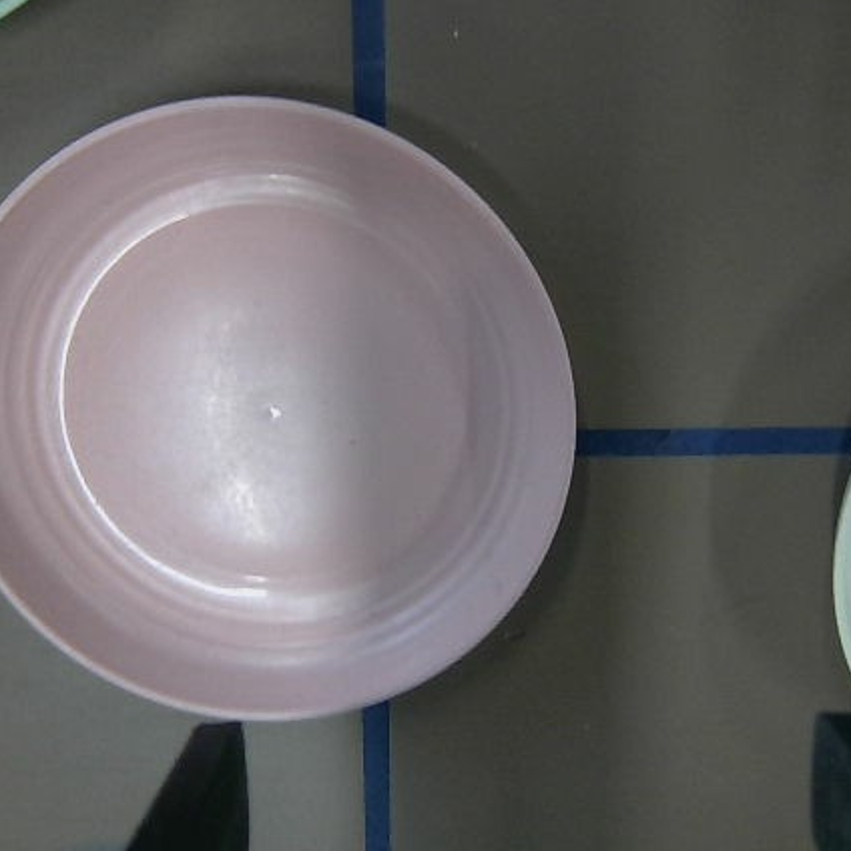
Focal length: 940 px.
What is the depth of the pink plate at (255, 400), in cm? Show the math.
True size ~ 21.0 cm
Edges: (253, 99), (253, 717)
Size in pixels = 717 - 99 = 618 px
Distance = focal length * true size / size in pixels = 940 * 21.0 / 618 = 31.9 cm
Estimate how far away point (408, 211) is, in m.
0.304
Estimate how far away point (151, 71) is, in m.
0.291
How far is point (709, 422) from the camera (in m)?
0.331
